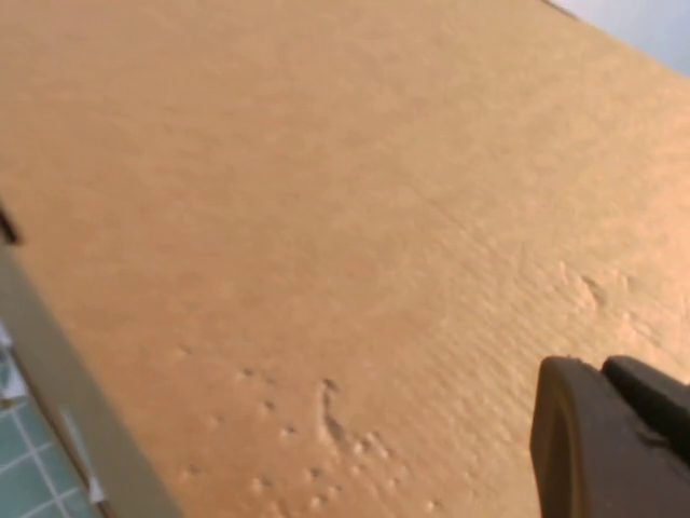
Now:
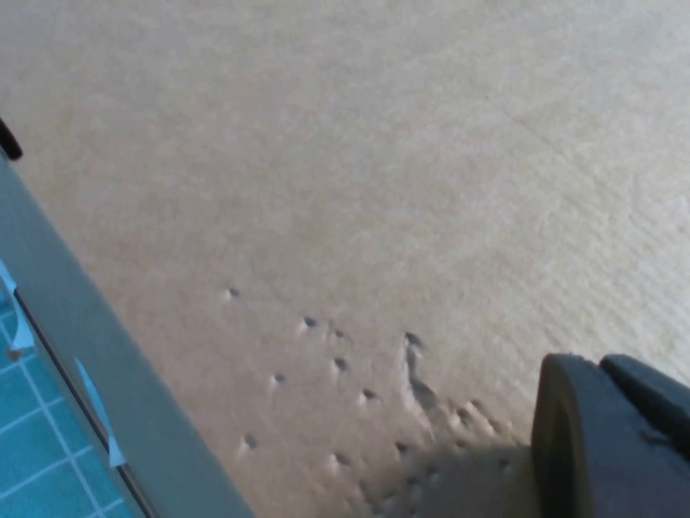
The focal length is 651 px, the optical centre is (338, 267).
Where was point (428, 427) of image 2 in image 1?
[335, 454]
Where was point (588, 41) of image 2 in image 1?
[496, 132]
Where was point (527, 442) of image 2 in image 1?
[413, 464]
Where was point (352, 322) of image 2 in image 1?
[280, 371]
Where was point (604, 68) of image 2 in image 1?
[508, 155]
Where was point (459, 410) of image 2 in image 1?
[362, 440]
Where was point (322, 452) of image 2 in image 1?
[248, 477]
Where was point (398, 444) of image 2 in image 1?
[310, 468]
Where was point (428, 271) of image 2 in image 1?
[345, 329]
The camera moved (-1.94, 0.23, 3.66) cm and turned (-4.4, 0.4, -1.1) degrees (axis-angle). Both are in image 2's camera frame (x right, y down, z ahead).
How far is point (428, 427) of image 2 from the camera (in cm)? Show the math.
Same point in image 1: (335, 454)
Lens distortion: small
Corrected for the turn = (335, 454) rotated by (4.4, -0.4, 1.1) degrees = (328, 401)
Shift in x = 328 - 428 = -100 px
Pixels from centre = 328 - 338 = -10 px
Depth = (focal length * move right - pixels from centre * move ahead) / shift = (651 * (-1.94) - (-10) * 3.66) / (-100) = (-1262.94 - (-36.6)) / (-100) = -1226.34 / (-100) = 12.3 cm
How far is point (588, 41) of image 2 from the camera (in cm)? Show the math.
Same point in image 1: (496, 132)
Lens distortion: small
Corrected for the turn = (496, 132) rotated by (4.4, -0.4, 1.1) degrees = (497, 82)
Shift in x = 497 - 588 = -91 px
Pixels from centre = 497 - 338 = 159 px
Depth = (focal length * move right - pixels from centre * move ahead) / shift = (651 * (-1.94) - 159 * 3.66) / (-91) = (-1262.94 - 581.94) / (-91) = -1844.88 / (-91) = 20.3 cm
